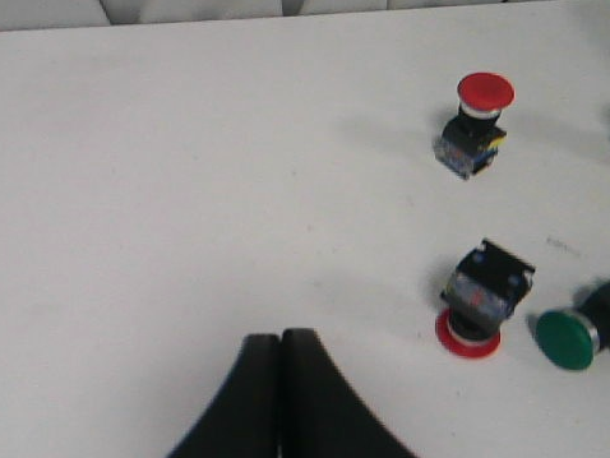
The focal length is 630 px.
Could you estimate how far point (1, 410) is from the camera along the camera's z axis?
14.52 inches

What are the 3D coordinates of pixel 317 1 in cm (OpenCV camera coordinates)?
(1.1, -21.7, 59.9)

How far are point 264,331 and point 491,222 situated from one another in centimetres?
18.5

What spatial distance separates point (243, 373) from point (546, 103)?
0.51 m

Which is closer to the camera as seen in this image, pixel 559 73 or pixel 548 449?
pixel 548 449

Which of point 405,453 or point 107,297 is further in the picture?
point 107,297

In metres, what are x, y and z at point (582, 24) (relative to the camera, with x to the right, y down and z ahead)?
(0.267, -0.197, 0.613)

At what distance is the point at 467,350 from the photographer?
1.265 ft

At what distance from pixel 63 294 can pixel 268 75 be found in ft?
0.87

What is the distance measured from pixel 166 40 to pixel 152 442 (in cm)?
37.8

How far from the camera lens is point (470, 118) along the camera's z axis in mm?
439

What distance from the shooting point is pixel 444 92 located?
54.8 cm

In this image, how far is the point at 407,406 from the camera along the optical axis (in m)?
0.38

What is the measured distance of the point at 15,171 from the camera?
18.97 inches

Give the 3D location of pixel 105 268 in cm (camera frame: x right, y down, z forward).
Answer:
(-13.8, 2.7, 43.3)

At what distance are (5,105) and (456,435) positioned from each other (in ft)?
1.42

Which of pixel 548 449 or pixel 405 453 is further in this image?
pixel 548 449

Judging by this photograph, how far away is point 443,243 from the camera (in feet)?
1.48

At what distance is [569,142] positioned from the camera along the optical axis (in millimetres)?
513

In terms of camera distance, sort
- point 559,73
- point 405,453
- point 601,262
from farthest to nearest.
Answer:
1. point 559,73
2. point 601,262
3. point 405,453

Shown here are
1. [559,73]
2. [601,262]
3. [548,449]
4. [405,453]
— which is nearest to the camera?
[405,453]

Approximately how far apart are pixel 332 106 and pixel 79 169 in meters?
0.21

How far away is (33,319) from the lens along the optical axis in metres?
0.41
